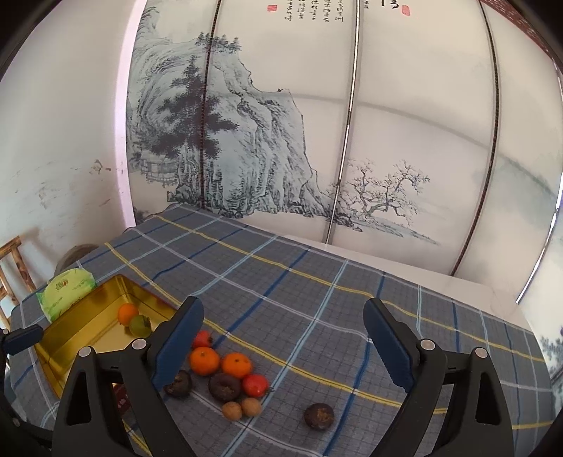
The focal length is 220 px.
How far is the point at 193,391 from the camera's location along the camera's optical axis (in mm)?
210

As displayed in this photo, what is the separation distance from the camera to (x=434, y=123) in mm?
458

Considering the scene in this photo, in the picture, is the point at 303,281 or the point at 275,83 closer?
the point at 303,281

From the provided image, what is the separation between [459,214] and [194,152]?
0.953 metres

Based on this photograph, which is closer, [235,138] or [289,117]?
[289,117]

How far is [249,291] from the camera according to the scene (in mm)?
403

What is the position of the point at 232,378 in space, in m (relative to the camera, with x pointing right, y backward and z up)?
(-0.059, -0.216, -0.168)

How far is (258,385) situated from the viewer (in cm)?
21.6

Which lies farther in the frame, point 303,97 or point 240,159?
point 240,159

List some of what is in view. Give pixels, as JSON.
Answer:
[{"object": "tray", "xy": [84, 320]}]

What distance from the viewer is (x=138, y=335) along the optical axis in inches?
9.75

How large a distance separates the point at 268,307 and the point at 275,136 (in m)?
0.518

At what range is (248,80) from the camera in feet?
1.848

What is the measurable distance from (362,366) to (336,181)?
53.9 centimetres

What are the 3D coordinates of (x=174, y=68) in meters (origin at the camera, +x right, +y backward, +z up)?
(-0.420, -0.572, 0.662)

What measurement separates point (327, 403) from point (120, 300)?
0.389m

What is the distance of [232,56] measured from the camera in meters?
0.525

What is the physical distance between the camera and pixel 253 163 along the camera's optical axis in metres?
0.694
